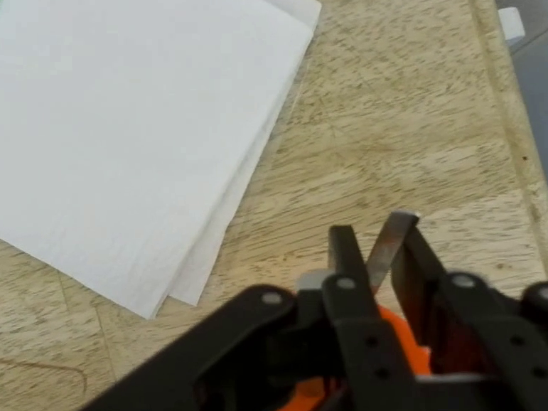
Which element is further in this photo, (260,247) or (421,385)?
(260,247)

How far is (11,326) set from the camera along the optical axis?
0.259m

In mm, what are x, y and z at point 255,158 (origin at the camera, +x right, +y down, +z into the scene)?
(-9, -23, 257)

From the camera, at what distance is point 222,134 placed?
256mm

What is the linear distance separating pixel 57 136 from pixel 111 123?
0.027 meters

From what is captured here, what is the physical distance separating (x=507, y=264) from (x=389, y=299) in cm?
6.3

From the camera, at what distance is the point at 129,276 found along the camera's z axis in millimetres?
254

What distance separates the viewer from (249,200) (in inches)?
10.28

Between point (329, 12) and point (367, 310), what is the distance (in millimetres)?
192

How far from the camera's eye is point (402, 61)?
0.264 metres

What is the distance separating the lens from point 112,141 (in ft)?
0.839

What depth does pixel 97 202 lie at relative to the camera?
0.255m

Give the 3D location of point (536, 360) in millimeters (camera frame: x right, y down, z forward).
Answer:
(46, 27, 91)

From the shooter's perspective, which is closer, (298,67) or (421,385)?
(421,385)

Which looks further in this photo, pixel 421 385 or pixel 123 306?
pixel 123 306

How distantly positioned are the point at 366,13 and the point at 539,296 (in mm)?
188

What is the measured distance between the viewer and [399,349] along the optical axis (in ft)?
0.312

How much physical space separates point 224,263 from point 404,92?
0.410 feet

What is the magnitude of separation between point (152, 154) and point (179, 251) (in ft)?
0.161

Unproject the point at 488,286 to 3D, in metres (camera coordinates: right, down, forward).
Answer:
(0.052, 0.020, 0.126)

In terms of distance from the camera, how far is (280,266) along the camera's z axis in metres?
0.260
